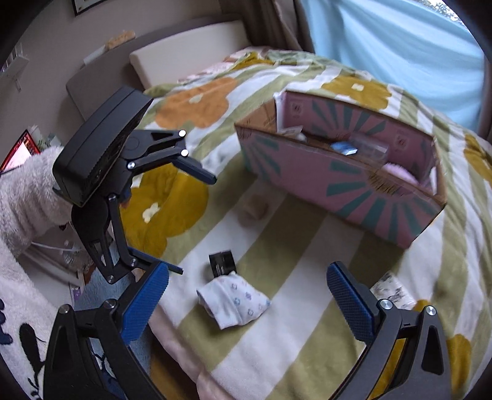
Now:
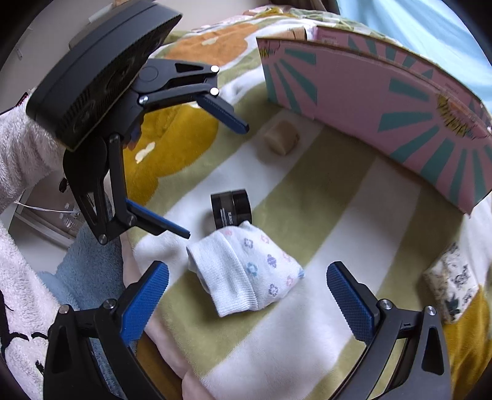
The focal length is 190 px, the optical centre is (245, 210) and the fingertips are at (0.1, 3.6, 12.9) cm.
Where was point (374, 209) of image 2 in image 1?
[322, 255]
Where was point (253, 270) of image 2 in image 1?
[238, 302]
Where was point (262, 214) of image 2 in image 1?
[243, 264]
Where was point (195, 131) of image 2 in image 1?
[191, 199]
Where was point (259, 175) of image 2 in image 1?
[240, 237]
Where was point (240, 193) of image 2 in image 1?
[227, 253]
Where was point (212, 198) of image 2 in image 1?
[210, 257]
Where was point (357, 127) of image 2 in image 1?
[311, 194]
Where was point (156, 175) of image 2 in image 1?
[165, 235]
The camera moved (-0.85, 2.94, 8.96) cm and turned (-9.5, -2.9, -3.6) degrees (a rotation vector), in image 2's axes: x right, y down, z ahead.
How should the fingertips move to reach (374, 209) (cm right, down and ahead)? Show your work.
Same point in image 1: (322, 255)
Lens distortion: too large to triangulate
Depth by eye ≈ 14.9 cm
Right of the camera ≈ 12.1 cm
Down from the camera ≈ -0.1 cm
From the fingertips = (right, down, depth) − fingertips = (12.1, -0.1, 14.9) − (0.1, 3.6, 12.9) = (12.0, -3.7, 2.0) cm
Would closing now pinch that exact spot? no
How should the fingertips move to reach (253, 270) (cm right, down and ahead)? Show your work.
Same point in image 1: (238, 302)
Lens distortion: too large to triangulate
Depth by eye ≈ 11.2 cm
Right of the camera ≈ 0.5 cm
Down from the camera ≈ 3.7 cm
From the fingertips = (right, down, depth) − fingertips = (0.5, 3.7, 11.2) − (0.1, 3.6, 12.9) = (0.4, 0.1, -1.7) cm
Would closing now pinch that exact spot? yes
